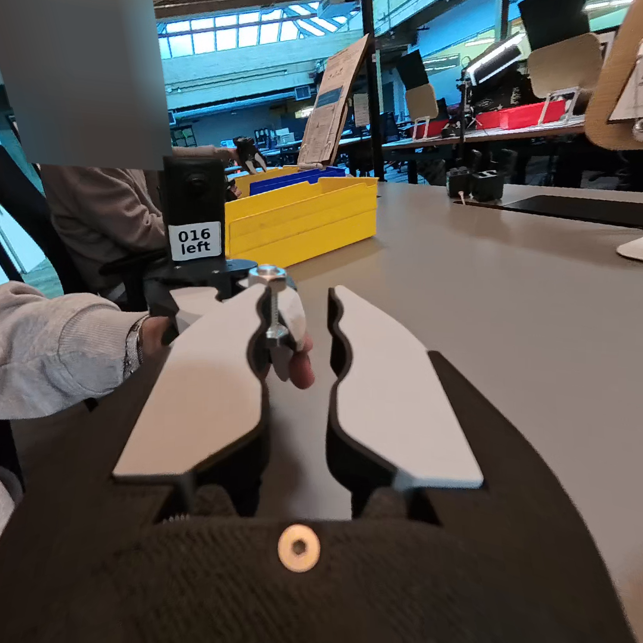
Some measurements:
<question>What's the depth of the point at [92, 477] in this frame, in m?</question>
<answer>I'd estimate 0.062 meters.</answer>
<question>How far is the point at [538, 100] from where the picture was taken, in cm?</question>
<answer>About 232.6 centimeters from the camera.</answer>
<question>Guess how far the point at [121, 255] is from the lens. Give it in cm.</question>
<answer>The depth is 99.6 centimeters.</answer>
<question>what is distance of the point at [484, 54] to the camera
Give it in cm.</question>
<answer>That's 195.6 centimeters.</answer>
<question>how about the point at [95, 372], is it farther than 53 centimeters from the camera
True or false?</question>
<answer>false</answer>
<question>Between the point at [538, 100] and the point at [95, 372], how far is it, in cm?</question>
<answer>300.6 centimeters</answer>
